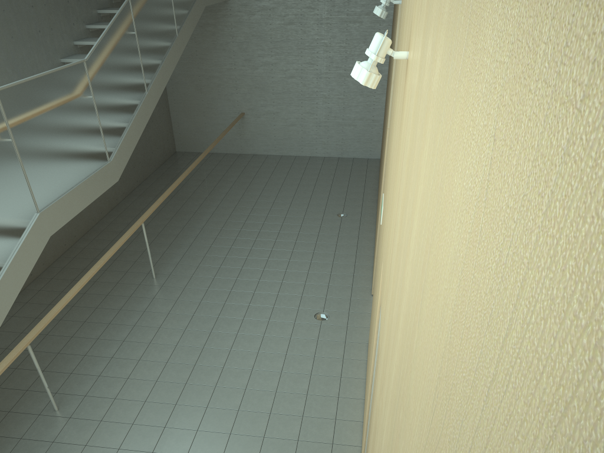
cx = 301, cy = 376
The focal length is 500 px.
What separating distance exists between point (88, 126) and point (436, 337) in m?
5.94

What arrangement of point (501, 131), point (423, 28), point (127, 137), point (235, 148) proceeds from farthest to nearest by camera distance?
point (235, 148) > point (127, 137) > point (423, 28) > point (501, 131)

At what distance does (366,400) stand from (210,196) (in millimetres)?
6699

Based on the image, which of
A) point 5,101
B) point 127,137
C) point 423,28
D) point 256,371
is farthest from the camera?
point 127,137

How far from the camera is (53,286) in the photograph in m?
6.88

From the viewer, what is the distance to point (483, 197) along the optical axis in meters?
0.41

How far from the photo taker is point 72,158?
5.10m

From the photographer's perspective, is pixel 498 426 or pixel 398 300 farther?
pixel 398 300

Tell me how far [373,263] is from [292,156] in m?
5.44

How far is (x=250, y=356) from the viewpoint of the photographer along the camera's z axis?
5650 mm

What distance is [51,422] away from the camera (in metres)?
4.87

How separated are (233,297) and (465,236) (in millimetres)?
6306

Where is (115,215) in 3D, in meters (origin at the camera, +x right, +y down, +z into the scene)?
(-3.26, -2.81, 8.76)

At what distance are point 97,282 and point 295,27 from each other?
675cm

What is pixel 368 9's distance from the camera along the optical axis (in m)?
9.44

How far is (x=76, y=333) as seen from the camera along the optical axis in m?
6.02

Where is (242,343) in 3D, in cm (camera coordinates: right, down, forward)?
(-70, -38, 584)

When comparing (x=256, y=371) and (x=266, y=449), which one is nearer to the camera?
(x=266, y=449)

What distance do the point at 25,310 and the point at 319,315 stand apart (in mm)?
3769

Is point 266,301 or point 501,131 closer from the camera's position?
point 501,131

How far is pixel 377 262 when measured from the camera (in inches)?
184

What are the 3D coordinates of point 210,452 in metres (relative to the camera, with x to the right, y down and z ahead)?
(-0.83, 0.69, 4.56)

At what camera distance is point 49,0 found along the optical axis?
6863 mm
